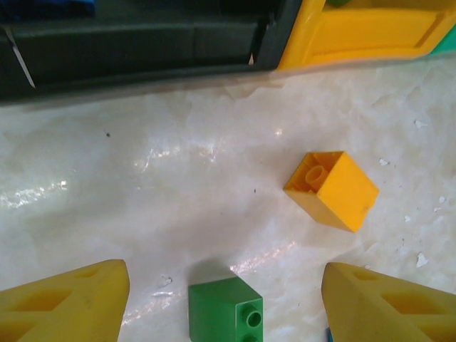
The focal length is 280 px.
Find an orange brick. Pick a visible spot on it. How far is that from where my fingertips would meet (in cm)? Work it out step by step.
Where the fingertips would meet: at (225, 275), depth ≈ 9.4 cm
Orange brick: at (331, 191), depth ≈ 15.5 cm
Ahead = object depth - fingertip depth = 15.5 - 9.4 = 6.1 cm
Right of the fingertips ≈ 5.9 cm
Down from the fingertips ≈ -2.4 cm
Distance = sqrt(ahead^2 + right^2 + down^2) = sqrt(6.1^2 + 5.9^2 + (-2.4)^2) = 8.8 cm
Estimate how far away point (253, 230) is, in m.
0.172
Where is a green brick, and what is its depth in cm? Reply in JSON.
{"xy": [224, 310], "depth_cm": 13.9}
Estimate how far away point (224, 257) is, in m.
0.165
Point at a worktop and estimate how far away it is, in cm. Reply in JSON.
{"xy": [179, 179], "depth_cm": 15.3}
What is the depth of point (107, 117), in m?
0.138
